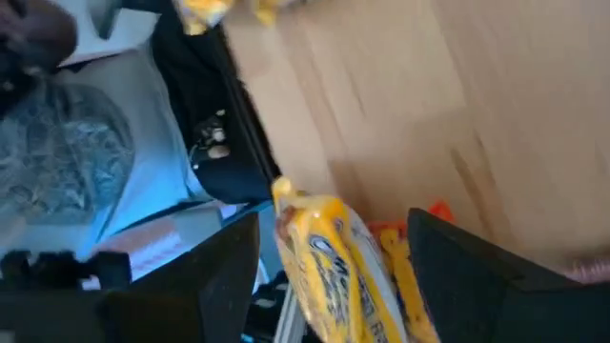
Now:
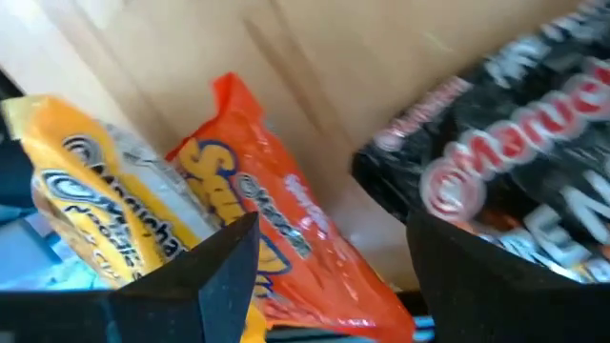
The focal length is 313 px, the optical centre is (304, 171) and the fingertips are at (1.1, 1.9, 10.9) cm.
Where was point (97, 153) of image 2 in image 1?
[342, 229]
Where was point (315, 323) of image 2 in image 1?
out of view
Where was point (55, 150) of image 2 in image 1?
[329, 226]
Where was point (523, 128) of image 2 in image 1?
out of view
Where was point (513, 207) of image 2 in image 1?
out of view
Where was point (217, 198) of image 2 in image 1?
[400, 275]
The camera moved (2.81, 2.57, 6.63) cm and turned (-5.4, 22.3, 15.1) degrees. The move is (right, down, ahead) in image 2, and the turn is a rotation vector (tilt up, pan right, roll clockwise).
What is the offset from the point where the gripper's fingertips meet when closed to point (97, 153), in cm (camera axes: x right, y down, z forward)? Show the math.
Same point in image 1: (342, 229)
Lens distortion: small
With the camera's turn undone = (342, 229) rotated by (5.4, -22.3, -15.1) degrees = (230, 204)
Shift in x = 230 − 97 = 133 px
Pixels from centre = 230 − 304 = -74 px
Depth = (focal length × move right − pixels from centre × move ahead) / shift = (313 × 2.81 − (-74) × 6.63) / 133 = (879.53 − (-490.62)) / 133 = 1370.15 / 133 = 10.3 cm
Right of the camera = (x − centre x) × depth / focal length = (97 − 304) × 10.3 / 313 = -6.8 cm
Down from the camera = (y − centre y) × depth / focal length = (153 − 171) × 10.3 / 313 = -0.6 cm
From the fingertips = (right, down, depth) − fingertips = (-6.8, -0.6, 10.3) − (1.1, 1.9, 10.9) = (-7.9, -2.5, -0.6) cm
Is that point where the fingertips would close? no
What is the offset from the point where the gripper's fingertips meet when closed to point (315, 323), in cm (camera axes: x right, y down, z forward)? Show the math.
Same point in image 1: out of view, so can't triangulate
Depth by eye ≈ 14.2 cm
Right of the camera = (x − centre x) × depth / focal length = (315 − 304) × 14.2 / 313 = 0.5 cm
Down from the camera = (y − centre y) × depth / focal length = (323 − 171) × 14.2 / 313 = 6.9 cm
From the fingertips = (right, down, depth) − fingertips = (0.5, 6.9, 14.2) − (1.1, 1.9, 10.9) = (-0.6, 5.0, 3.3) cm
Is that point where the fingertips would close? no
